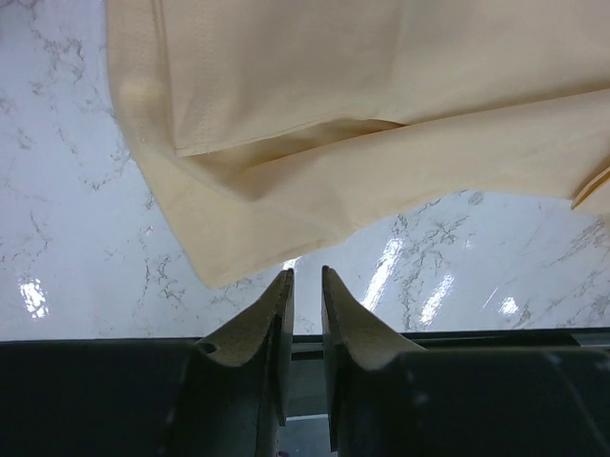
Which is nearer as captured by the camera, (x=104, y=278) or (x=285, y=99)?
(x=285, y=99)

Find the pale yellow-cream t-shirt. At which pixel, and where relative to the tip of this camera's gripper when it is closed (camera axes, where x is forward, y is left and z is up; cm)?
(362, 114), offset (7.2, -3.3, 8.7)

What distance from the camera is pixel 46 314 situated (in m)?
0.278

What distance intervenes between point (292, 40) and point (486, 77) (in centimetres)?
11.8

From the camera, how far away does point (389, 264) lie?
12.35 inches

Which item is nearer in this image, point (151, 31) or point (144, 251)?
point (151, 31)

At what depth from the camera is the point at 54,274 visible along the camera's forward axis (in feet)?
0.841

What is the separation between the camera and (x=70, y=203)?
0.737 feet

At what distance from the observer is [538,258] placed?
0.349 metres

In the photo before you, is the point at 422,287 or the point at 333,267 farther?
the point at 422,287

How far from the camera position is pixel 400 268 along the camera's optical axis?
1.050 ft

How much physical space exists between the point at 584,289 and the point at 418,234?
0.244 m

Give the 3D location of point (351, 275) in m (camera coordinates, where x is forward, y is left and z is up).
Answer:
(0.314, -0.034, -0.038)

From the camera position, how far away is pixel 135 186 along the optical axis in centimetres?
22.6

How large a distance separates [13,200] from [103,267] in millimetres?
68

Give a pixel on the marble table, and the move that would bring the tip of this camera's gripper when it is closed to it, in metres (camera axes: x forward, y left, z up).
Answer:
(57, 239), offset (0.090, 0.162, 0.012)

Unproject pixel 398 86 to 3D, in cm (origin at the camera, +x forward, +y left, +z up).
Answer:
(21.4, -5.1, 8.3)

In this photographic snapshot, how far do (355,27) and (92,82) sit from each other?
0.448ft

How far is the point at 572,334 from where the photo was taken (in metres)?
0.474
